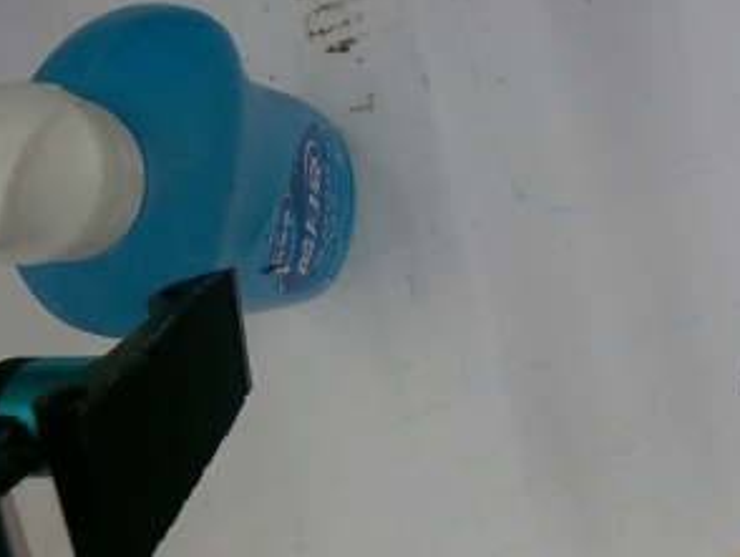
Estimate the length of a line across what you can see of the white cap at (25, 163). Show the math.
Physical size ~ 3.1 cm
Edge pixels: (25, 84), (25, 263)
Apparent size = 263 - 84 = 179 px
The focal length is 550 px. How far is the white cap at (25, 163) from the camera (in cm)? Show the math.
Depth = focal length * physical size / apparent size = 550 * 3.1 / 179 = 9.5 cm
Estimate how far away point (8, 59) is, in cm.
28.6
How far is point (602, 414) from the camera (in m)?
0.28
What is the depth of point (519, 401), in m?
0.28
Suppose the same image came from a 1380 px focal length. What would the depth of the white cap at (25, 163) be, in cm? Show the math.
Depth = focal length * physical size / apparent size = 1380 * 3.1 / 179 = 23.9 cm
